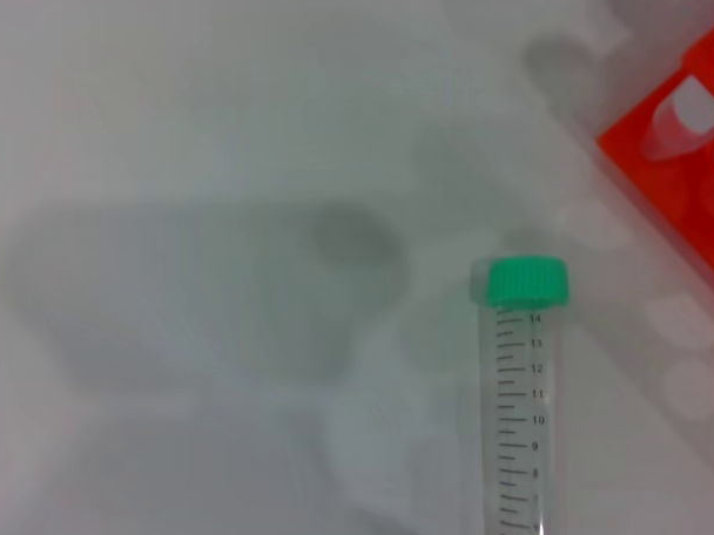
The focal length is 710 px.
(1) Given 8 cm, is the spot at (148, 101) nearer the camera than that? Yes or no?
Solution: No.
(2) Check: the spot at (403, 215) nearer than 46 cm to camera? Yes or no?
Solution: Yes.
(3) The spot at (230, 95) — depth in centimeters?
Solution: Approx. 20.4 cm.
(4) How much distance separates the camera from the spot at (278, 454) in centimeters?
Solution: Approx. 18.4 cm.
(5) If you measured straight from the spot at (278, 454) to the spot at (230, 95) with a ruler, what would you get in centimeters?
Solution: Approx. 10.1 cm.
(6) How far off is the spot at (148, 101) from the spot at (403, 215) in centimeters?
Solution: Approx. 7.8 cm.
